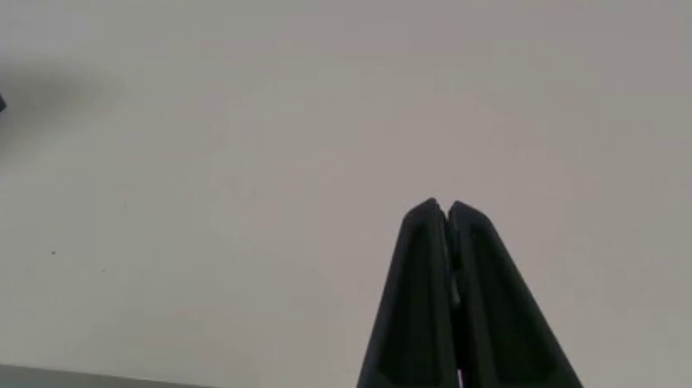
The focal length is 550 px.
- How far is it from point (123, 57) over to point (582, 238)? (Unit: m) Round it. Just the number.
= 0.43
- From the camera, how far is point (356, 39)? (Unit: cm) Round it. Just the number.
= 54
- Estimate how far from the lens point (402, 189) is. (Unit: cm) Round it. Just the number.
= 40
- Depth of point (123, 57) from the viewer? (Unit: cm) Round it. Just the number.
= 53
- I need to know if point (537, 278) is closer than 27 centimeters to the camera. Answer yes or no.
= No.
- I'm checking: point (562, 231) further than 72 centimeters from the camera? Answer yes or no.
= No.
